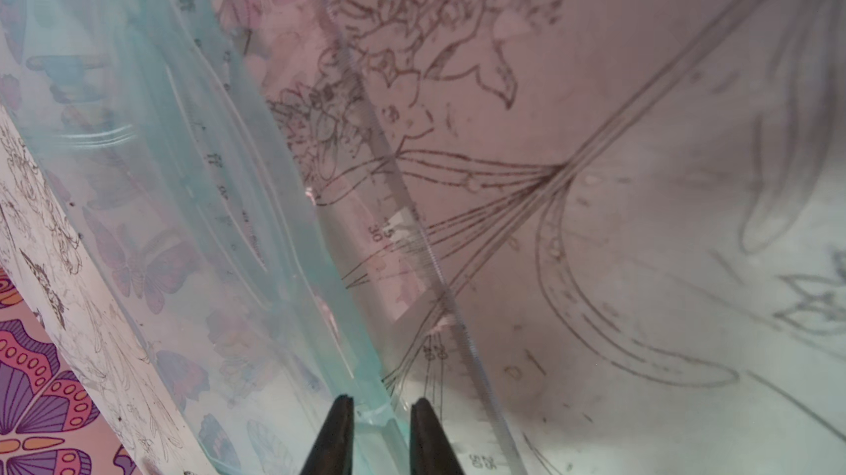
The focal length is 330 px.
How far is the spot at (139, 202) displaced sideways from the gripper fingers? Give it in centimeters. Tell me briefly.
Best guess: 12.1 centimeters left.

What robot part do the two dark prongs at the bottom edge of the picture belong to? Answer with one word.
Gripper

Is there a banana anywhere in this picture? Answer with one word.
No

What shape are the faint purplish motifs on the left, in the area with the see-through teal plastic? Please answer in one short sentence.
They are shaped like butterflies.

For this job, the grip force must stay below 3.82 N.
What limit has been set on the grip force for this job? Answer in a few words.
Below 3.82 N

